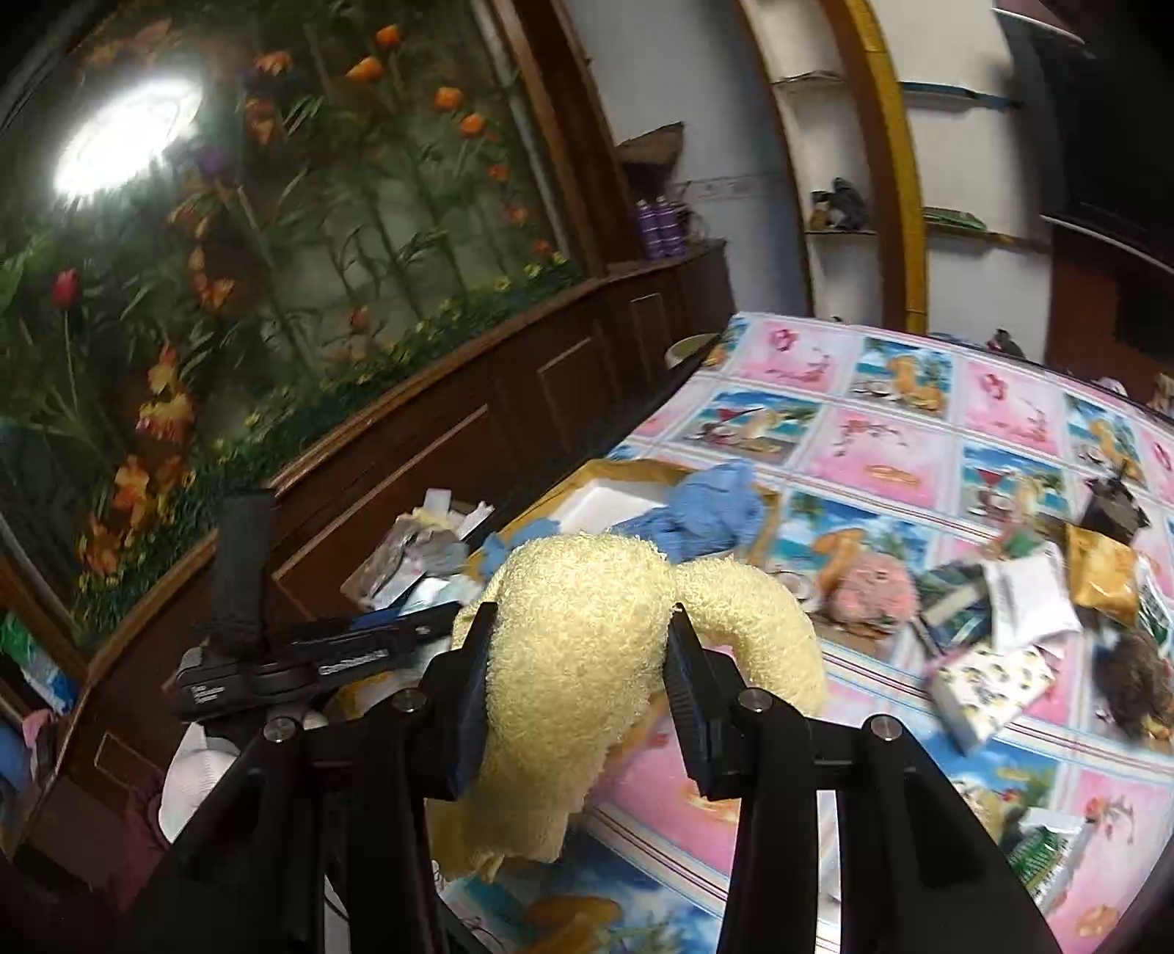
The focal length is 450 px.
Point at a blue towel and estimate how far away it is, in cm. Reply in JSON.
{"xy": [491, 548], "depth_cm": 33.4}
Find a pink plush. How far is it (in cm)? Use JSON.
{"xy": [874, 591], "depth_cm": 22.5}
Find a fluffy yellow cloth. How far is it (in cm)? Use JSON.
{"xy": [585, 607], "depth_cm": 9.5}
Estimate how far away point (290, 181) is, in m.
0.643
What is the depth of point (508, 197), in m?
1.082
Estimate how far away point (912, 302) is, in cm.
106.2
